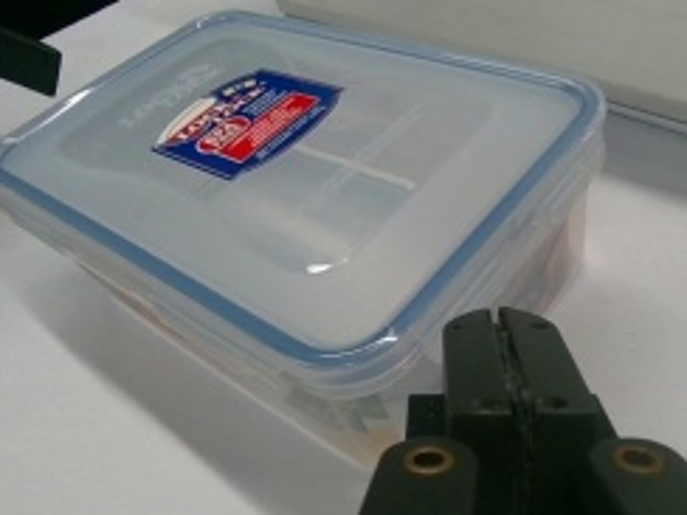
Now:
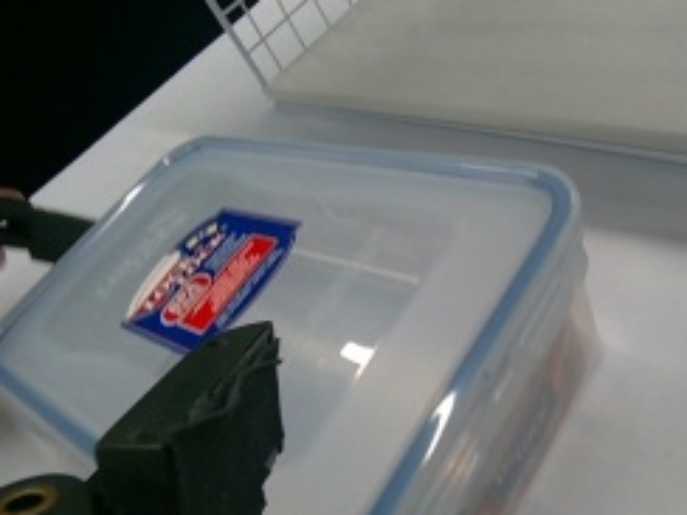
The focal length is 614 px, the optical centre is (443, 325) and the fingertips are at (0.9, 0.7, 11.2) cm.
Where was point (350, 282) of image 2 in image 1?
[393, 137]
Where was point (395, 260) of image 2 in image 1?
[436, 126]
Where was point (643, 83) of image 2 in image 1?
[646, 54]
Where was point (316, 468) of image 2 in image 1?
[353, 273]
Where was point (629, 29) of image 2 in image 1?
[638, 9]
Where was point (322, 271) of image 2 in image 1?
[364, 127]
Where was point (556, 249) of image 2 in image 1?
[582, 138]
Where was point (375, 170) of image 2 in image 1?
[418, 57]
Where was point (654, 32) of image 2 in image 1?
[660, 15]
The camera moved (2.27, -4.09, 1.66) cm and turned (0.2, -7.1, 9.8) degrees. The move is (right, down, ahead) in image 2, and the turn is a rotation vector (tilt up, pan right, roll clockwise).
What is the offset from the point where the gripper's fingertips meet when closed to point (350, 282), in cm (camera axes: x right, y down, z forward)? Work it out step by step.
Match in image 1: (393, 137)
Lens distortion: small
Without the rotation = (393, 137) rotated by (-0.2, 7.1, -9.8) degrees = (438, 145)
Shift in y = 145 - 282 = -137 px
Pixels from centre = 145 - 325 = -180 px
Depth = (focal length * move down - pixels from centre * move ahead) / shift = (614 * (-4.09) - (-180) * 1.66) / (-137) = (-2511.26 - (-298.8)) / (-137) = -2212.46 / (-137) = 16.1 cm
Right of the camera = (x - centre x) * depth / focal length = (350 - 443) * 16.1 / 614 = -2.4 cm
Down from the camera = (y - centre y) * depth / focal length = (282 - 325) * 16.1 / 614 = -1.1 cm
Offset = (right, down, depth) - fingertips = (-2.4, -1.1, 16.1) - (0.9, 0.7, 11.2) = (-3.3, -1.8, 4.9) cm
Between the fingers? no
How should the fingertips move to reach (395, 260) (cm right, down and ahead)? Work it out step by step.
Match in image 1: (436, 126)
Lens distortion: small
Without the rotation = (436, 126) rotated by (-0.2, 7.1, -9.8) degrees = (478, 125)
Shift in y = 125 - 260 = -135 px
Pixels from centre = 125 - 325 = -200 px
Depth = (focal length * move down - pixels from centre * move ahead) / shift = (614 * (-4.09) - (-200) * 1.66) / (-135) = (-2511.26 - (-332)) / (-135) = -2179.26 / (-135) = 16.1 cm
Right of the camera = (x - centre x) * depth / focal length = (395 - 443) * 16.1 / 614 = -1.3 cm
Down from the camera = (y - centre y) * depth / focal length = (260 - 325) * 16.1 / 614 = -1.7 cm
Offset = (right, down, depth) - fingertips = (-1.3, -1.7, 16.1) - (0.9, 0.7, 11.2) = (-2.2, -2.4, 4.9) cm
Between the fingers? no
